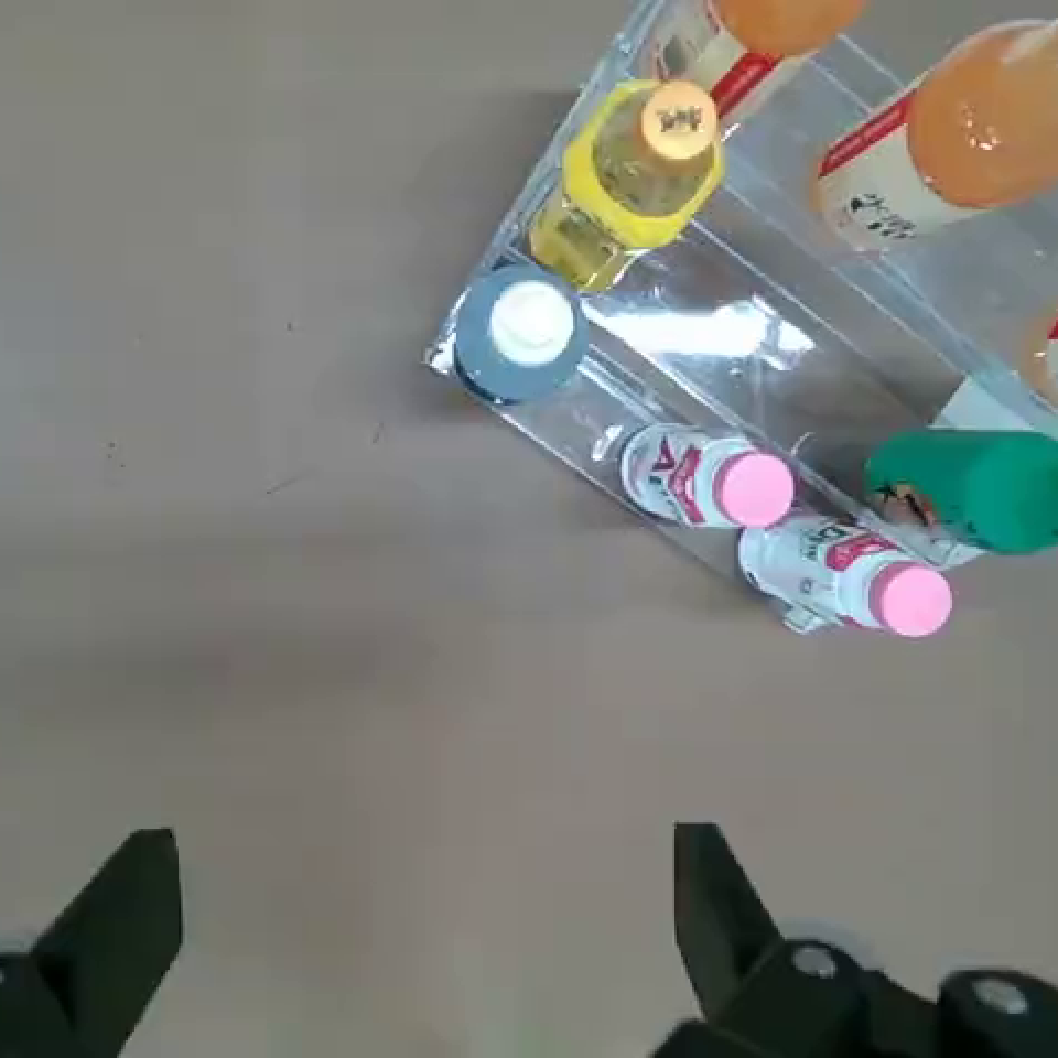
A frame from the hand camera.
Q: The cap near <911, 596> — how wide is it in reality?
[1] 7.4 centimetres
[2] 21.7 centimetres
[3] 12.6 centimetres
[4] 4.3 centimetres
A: [4] 4.3 centimetres
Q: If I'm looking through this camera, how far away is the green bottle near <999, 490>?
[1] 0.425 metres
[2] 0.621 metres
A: [1] 0.425 metres
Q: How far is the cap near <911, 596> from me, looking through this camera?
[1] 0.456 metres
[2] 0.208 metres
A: [1] 0.456 metres
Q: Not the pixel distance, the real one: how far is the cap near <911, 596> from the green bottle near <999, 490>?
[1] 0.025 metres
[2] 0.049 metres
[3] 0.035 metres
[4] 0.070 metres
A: [4] 0.070 metres
